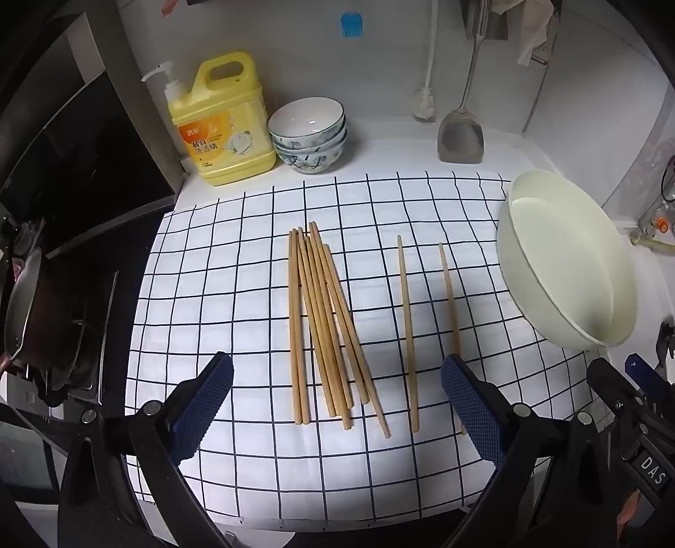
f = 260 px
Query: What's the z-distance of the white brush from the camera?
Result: I'd say 36.1 cm.
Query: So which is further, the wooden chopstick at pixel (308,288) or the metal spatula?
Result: The metal spatula is further away.
